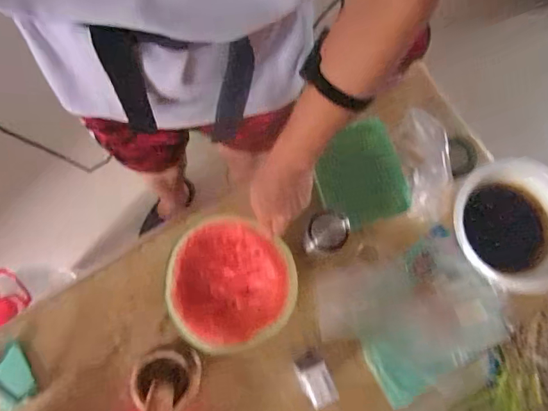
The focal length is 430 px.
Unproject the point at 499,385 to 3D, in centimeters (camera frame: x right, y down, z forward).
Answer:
(61.6, 49.1, 116.1)

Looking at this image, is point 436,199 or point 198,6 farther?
point 436,199

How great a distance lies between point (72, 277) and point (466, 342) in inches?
38.29

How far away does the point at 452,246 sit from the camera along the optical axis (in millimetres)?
810

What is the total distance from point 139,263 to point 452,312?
60.1 cm

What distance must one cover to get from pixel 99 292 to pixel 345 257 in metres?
0.467

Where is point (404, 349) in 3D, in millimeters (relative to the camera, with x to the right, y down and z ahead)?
(240, 264, 783)

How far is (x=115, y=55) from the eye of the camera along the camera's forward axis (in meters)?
0.380

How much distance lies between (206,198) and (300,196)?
2.464 ft

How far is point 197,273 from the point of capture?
669 mm

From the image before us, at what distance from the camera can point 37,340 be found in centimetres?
76.9

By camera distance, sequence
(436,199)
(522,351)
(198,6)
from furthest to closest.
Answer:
(522,351) > (436,199) > (198,6)

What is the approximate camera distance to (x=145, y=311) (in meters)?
0.801

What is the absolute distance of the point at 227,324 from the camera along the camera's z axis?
2.167ft

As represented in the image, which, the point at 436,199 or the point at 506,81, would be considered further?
the point at 506,81

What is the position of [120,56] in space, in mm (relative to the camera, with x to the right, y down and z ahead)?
(-138, -134, 381)

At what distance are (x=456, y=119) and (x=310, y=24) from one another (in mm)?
524

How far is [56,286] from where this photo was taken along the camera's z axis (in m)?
1.146

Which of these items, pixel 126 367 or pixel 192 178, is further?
pixel 192 178

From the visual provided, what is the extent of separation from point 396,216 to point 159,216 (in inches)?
30.41

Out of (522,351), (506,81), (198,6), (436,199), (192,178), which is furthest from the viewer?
(192,178)

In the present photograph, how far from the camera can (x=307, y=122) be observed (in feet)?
1.797

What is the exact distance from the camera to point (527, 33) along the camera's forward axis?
33.38 inches
